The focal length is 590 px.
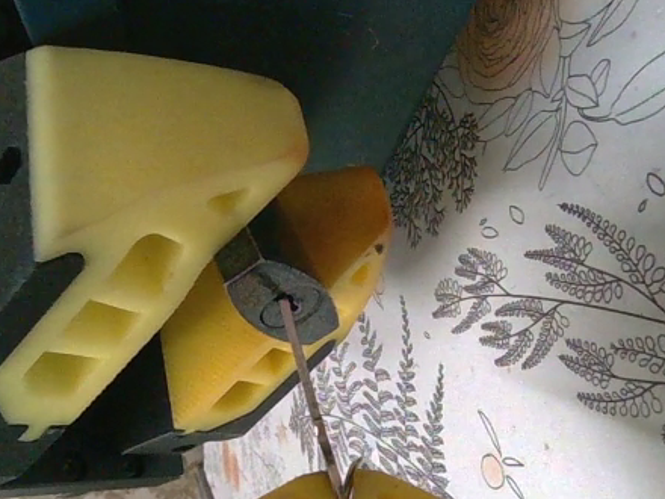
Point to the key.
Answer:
(309, 386)

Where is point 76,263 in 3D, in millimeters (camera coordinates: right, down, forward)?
(-32, 2, 73)

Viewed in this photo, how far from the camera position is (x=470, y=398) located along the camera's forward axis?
14.0 cm

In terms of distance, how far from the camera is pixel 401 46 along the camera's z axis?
12.0 cm

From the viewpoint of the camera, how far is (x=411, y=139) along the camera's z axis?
16.9 cm

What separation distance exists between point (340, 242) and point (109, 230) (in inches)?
1.96

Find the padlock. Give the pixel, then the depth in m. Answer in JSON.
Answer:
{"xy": [280, 304], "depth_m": 0.099}

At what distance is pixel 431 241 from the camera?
0.519 ft

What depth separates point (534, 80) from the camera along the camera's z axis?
0.390 feet

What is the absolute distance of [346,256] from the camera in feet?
0.371

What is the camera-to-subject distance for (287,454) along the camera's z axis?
296 mm

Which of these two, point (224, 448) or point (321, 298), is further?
point (224, 448)

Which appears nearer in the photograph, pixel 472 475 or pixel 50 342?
pixel 50 342

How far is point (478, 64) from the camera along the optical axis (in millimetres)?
138

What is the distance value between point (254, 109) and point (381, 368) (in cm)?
11.8

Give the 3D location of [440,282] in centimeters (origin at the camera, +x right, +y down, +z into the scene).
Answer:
(2.8, 0.9, 15.4)

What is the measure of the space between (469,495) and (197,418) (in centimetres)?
6.9

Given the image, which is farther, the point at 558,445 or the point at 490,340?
the point at 490,340

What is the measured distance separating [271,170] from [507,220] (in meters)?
0.062
